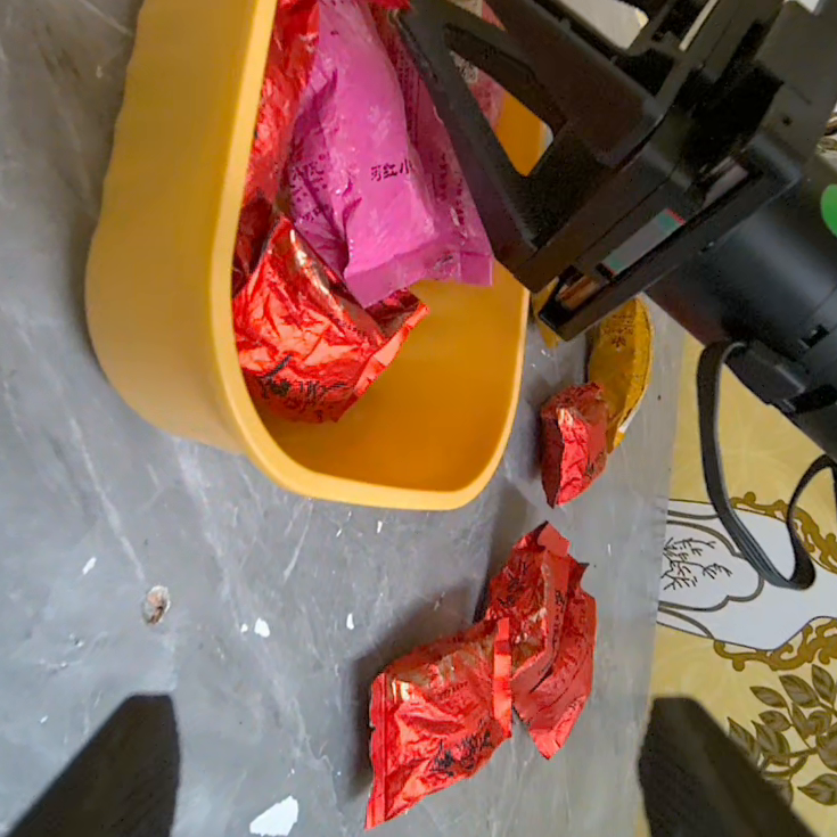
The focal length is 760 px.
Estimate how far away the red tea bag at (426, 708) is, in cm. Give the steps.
True span ≈ 5.9 cm
Edges: (399, 658), (464, 778)
Span in pixels = √((464 − 399)² + (778 − 658)²) = 136 px
Distance = focal length × true span / span in pixels = 760 × 5.9 / 136 = 33.0 cm
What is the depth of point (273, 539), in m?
0.275
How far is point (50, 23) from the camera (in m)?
0.200
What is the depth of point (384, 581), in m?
0.337
